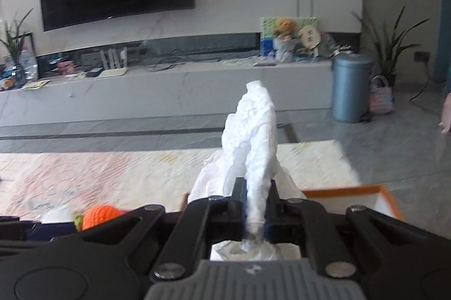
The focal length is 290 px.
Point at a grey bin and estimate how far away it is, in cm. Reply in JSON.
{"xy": [352, 68], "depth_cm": 162.6}
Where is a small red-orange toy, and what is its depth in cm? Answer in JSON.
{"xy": [99, 214], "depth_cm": 32.7}
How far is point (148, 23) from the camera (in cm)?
184.5
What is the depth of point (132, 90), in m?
1.78
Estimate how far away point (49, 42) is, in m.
1.81
